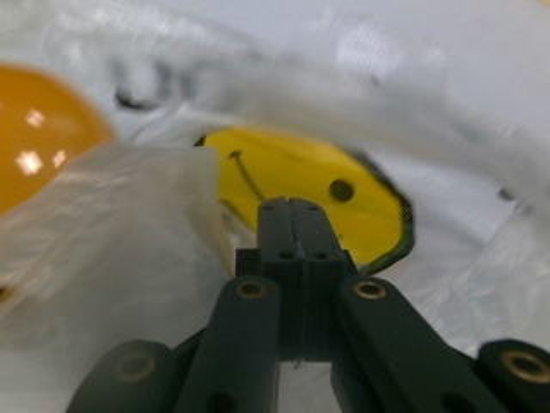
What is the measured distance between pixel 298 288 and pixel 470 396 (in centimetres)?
3.9

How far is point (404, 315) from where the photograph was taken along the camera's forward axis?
0.065 metres

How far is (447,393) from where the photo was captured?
0.049m

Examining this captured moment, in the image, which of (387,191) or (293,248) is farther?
(387,191)

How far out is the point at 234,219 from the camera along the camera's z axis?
0.567ft

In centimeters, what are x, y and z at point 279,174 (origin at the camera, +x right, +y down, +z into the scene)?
(0.2, -1.5, 18.2)

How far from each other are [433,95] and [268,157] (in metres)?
0.104

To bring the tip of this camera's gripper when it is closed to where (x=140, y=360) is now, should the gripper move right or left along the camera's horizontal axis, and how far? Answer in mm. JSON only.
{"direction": "left", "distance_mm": 22}

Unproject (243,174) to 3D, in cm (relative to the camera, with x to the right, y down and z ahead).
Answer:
(-1.6, -1.6, 18.2)

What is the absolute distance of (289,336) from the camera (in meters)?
0.081

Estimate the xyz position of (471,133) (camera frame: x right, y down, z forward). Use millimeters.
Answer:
(105, -39, 205)

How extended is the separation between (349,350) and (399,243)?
0.342 feet

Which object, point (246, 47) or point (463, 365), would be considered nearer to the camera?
point (463, 365)

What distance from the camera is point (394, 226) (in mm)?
170

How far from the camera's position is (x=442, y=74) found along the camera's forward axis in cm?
21.9

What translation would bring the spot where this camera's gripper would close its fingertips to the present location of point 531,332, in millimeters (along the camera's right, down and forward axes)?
(106, 47, 51)

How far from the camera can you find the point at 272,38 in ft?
0.818

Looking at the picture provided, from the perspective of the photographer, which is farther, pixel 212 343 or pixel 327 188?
pixel 327 188

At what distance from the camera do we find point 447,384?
0.050 meters

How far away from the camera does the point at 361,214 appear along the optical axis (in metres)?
0.173

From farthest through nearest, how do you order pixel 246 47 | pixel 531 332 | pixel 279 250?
pixel 246 47 → pixel 531 332 → pixel 279 250

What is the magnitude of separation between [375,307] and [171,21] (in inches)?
10.32

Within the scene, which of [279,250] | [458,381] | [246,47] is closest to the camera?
[458,381]

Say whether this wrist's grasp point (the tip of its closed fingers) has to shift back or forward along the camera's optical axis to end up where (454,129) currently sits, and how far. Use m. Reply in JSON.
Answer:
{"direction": "forward", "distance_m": 0.095}

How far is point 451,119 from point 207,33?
167mm

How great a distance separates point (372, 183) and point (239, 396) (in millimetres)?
144

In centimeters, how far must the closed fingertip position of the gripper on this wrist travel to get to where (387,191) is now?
8.1
